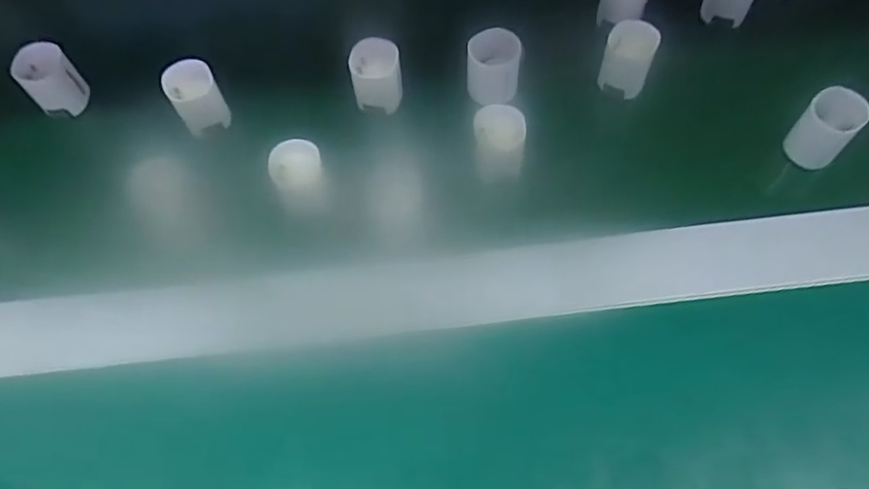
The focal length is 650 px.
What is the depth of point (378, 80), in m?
0.372
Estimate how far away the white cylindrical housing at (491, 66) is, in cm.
38.4
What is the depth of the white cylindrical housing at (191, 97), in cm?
38.5
